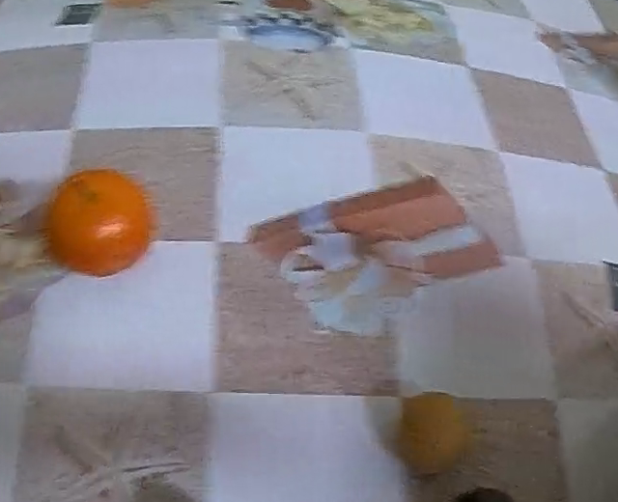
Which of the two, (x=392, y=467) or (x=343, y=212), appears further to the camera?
(x=343, y=212)

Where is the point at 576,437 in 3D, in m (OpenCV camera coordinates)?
(0.108, 0.067, 0.209)

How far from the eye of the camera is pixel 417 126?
28.0 centimetres

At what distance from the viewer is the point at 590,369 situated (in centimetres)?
22.6

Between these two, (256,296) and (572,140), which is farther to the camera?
(572,140)

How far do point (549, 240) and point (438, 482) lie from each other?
12.4 centimetres

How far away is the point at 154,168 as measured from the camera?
24.6 cm

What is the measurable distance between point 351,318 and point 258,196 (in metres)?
0.064

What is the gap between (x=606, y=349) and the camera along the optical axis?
23.2 centimetres

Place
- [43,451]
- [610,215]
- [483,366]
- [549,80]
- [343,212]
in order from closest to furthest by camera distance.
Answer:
1. [43,451]
2. [483,366]
3. [343,212]
4. [610,215]
5. [549,80]

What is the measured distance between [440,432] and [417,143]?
142 mm

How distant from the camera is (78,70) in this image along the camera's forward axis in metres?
0.275

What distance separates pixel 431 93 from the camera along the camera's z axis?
0.970 feet

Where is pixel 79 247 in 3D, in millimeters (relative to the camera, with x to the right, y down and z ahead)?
(-78, -2, 193)

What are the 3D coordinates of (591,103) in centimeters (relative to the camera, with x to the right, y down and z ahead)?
(17.1, -9.2, 32.0)

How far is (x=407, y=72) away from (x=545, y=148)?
0.262 feet

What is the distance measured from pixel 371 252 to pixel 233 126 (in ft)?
0.279

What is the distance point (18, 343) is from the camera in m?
0.196

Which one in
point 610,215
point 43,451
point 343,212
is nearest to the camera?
point 43,451

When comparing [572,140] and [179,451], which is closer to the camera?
[179,451]

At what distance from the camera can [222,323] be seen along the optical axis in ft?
0.695

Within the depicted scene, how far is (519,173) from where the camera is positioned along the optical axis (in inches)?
10.84

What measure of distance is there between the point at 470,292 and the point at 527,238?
0.044 meters
